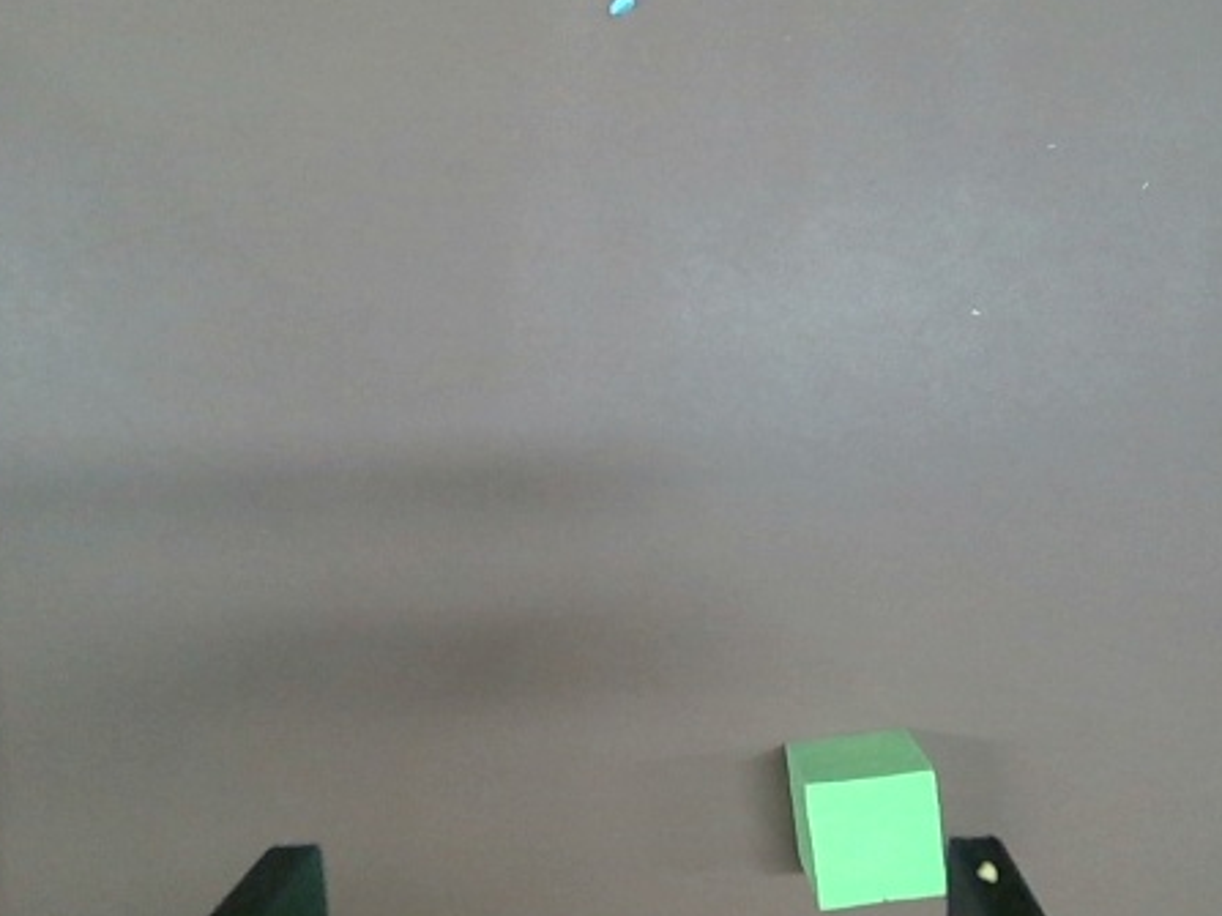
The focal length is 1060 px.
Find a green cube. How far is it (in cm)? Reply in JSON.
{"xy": [867, 824], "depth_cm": 47.4}
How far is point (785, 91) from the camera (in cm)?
49.7
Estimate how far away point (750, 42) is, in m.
0.495
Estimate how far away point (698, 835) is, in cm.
52.9
